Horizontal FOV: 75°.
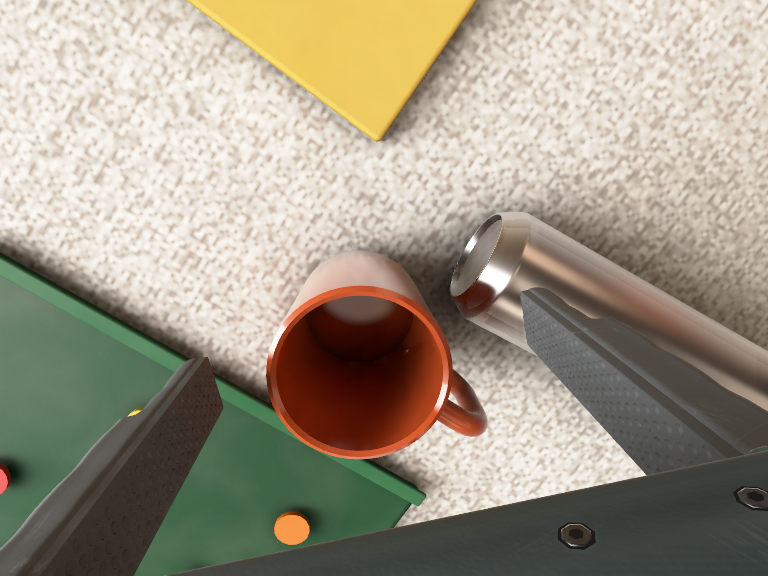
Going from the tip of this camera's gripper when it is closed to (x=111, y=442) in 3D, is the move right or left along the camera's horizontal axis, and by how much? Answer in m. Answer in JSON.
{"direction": "left", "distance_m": 0.072}

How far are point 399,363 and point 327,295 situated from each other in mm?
99

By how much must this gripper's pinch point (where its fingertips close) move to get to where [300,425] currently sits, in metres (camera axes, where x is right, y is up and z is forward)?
(-0.029, -0.032, 0.003)

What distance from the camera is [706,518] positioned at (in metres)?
0.064

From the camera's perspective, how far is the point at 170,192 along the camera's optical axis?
0.918 feet

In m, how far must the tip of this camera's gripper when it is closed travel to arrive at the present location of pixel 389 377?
0.070

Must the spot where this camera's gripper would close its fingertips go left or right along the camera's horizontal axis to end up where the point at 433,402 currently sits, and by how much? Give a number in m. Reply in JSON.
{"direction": "right", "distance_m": 0.027}

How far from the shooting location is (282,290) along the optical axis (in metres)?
0.296

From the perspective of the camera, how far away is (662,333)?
0.248m

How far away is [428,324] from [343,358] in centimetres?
11.4

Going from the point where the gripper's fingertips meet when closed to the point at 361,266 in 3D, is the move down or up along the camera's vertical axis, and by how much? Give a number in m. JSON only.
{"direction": "up", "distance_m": 0.036}

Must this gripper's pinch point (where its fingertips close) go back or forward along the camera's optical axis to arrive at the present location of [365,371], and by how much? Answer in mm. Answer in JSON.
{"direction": "forward", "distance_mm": 83}

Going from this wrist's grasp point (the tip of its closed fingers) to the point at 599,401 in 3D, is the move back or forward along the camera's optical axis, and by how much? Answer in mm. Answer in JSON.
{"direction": "back", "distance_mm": 64}

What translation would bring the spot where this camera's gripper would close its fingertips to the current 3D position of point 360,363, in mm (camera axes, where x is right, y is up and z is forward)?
(-8, -20, 94)

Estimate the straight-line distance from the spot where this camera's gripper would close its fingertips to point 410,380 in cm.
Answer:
5.3

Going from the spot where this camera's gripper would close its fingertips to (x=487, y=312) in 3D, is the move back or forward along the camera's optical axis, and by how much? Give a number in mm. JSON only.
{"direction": "forward", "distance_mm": 40}

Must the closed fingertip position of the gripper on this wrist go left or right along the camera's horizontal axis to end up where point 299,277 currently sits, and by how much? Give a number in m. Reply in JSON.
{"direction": "left", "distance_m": 0.044}

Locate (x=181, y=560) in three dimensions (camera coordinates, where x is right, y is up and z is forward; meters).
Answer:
(-0.131, -0.177, 0.325)

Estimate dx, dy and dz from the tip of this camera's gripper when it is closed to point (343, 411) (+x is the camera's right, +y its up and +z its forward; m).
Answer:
(-0.014, -0.034, 0.036)

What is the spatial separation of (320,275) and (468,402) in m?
0.098
